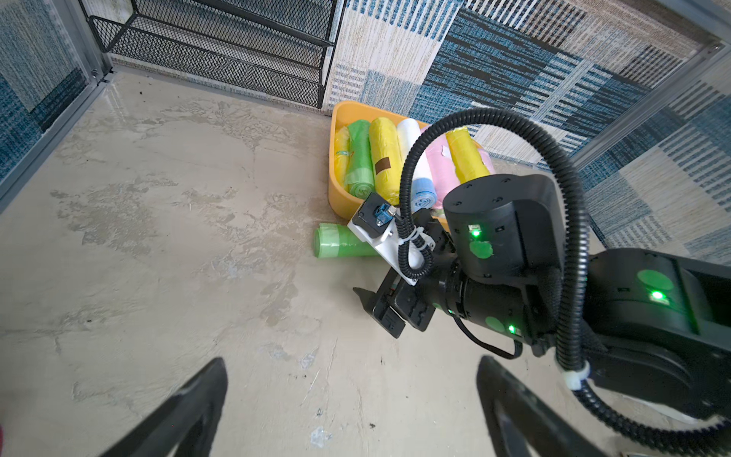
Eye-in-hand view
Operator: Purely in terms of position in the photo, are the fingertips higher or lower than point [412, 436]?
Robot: Higher.
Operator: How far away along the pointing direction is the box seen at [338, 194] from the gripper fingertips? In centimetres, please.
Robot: 30 cm.
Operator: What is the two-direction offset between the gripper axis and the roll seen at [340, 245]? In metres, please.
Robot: 0.02 m left; 0.11 m down.
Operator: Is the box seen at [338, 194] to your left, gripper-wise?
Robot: Yes.
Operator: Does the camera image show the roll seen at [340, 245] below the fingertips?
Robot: No.
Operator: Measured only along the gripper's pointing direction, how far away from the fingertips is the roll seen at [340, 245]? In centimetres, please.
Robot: 25 cm.
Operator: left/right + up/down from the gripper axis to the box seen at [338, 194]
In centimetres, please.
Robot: 2 cm left; 5 cm down.
